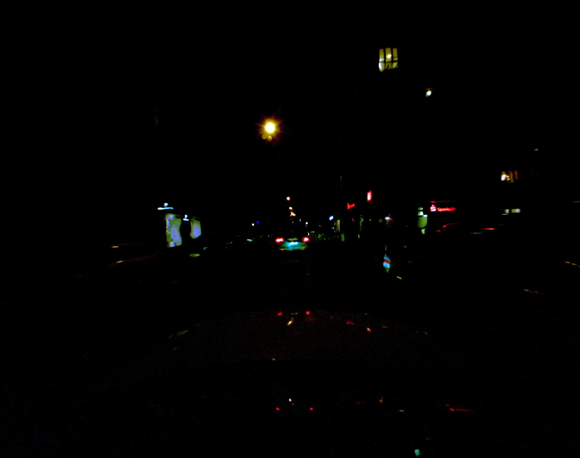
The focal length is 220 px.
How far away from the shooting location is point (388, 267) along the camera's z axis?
525 cm

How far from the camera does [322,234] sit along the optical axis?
26.3 meters

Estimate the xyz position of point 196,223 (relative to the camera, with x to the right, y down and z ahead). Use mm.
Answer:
(-9490, -404, 21012)

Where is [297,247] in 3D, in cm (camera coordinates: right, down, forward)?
(16, 106, 1174)

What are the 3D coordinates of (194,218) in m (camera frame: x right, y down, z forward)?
(-9.52, -0.91, 20.74)

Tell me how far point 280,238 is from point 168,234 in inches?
422

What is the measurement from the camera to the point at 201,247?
1168 centimetres

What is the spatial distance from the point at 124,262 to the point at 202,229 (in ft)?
53.4

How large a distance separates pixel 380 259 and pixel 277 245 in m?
7.18

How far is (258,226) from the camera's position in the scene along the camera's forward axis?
5189cm

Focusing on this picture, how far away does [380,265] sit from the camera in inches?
208

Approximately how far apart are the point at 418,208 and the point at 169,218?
25.5 meters

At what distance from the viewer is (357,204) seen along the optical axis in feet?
79.8

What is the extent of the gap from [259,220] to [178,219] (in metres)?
38.1

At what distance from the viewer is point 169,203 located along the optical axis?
1442 cm

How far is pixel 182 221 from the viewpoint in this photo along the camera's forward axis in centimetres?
1763

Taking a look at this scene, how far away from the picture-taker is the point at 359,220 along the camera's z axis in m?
30.3
